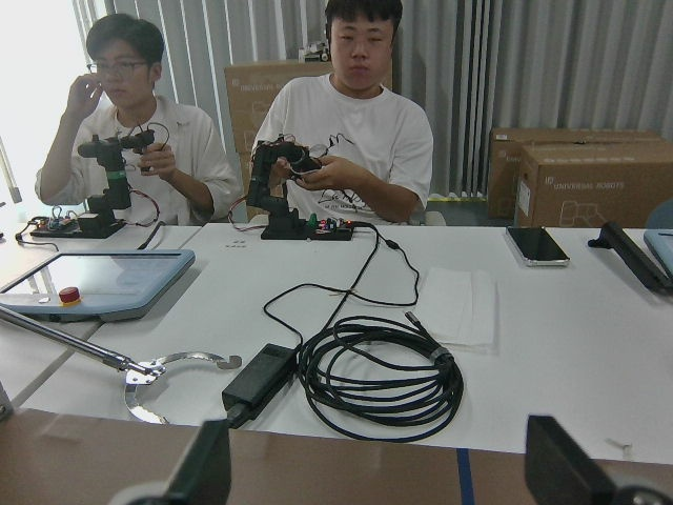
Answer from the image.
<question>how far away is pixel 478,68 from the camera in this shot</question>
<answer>about 2.97 metres</answer>
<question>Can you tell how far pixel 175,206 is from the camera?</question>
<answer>about 1.42 metres</answer>
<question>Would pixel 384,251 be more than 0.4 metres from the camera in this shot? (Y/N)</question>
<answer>Y</answer>
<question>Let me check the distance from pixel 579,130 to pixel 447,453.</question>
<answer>about 3.06 metres</answer>
